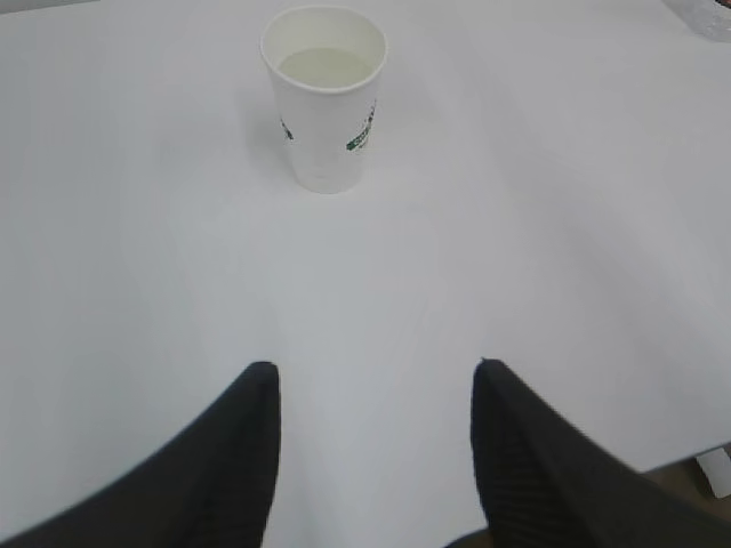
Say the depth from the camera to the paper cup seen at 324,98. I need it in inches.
Around 12.2in.
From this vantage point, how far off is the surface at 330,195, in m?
Maybe 0.398m.
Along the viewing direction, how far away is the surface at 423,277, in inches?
Roughly 14.4in from the viewpoint.
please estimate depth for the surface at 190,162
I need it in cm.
Estimated at 40.5cm.
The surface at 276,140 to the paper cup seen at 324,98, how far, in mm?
They're about 121mm apart.
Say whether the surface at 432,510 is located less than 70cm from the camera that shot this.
Yes.
